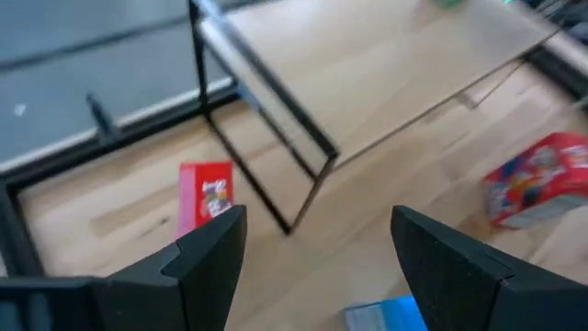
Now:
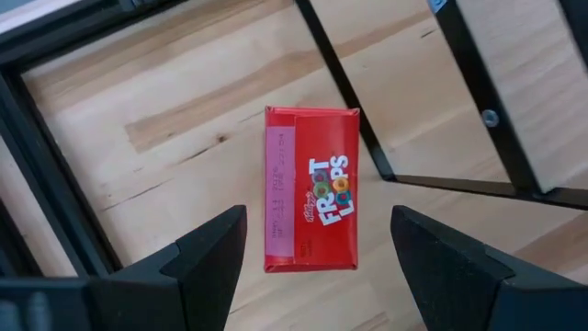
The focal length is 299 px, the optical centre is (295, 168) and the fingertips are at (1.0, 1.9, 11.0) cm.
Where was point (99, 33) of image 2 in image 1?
[81, 162]
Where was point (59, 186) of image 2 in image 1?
[28, 267]
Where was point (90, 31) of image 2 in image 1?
[75, 161]
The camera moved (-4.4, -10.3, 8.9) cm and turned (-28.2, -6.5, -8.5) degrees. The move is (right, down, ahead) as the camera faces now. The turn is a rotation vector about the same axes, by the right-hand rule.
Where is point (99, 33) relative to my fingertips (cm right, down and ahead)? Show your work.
Same point in image 1: (81, 162)
Lens distortion: small
With the camera's turn undone = (81, 162) rotated by (28.2, 6.5, 8.5) degrees = (113, -27)
Disparity in y = -27 - 33 = -60 px
Pixels from centre = -27 - 168 = -195 px
Depth = (focal length * move down - pixels from centre * move ahead) / disparity = (299 * (-10.3) - (-195) * 8.9) / (-60) = (-3079.7 - (-1735.5)) / (-60) = -1344.2 / (-60) = 22.4 cm
Right of the camera ≈ -15.0 cm
Down from the camera ≈ -10.2 cm
Offset = (right, down, depth) - fingertips = (-15.0, -10.2, 22.4) - (1.0, 1.9, 11.0) = (-16.0, -12.1, 11.4) cm
Between the fingers? no
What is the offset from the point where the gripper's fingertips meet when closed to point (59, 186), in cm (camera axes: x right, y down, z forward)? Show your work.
Same point in image 1: (28, 267)
Lens distortion: small
With the camera's turn undone = (28, 267) rotated by (28.2, 6.5, 8.5) degrees = (85, 80)
Disparity in y = 80 - 186 = -106 px
Pixels from centre = 80 - 168 = -88 px
Depth = (focal length * move down - pixels from centre * move ahead) / disparity = (299 * (-10.3) - (-88) * 8.9) / (-106) = (-3079.7 - (-783.2)) / (-106) = -2296.5 / (-106) = 21.7 cm
Right of the camera ≈ -17.4 cm
Down from the camera ≈ 1.3 cm
Offset = (right, down, depth) - fingertips = (-17.4, 1.3, 21.7) - (1.0, 1.9, 11.0) = (-18.4, -0.6, 10.7) cm
Between the fingers? no
